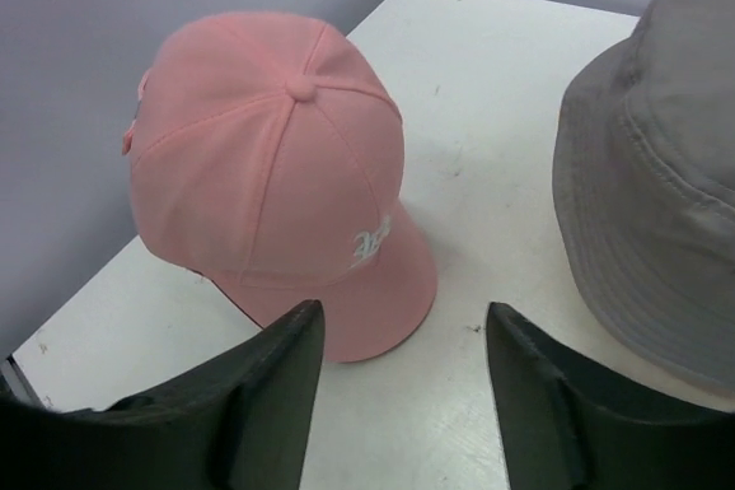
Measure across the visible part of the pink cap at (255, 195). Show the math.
Actual size ≈ 17.0 cm
Edge pixels: (136, 223), (403, 161)
Size in the image = √((403 - 136)² + (223 - 161)²) = 274 px
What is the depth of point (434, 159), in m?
0.518
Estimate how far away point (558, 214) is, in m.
0.332
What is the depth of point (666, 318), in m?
0.269
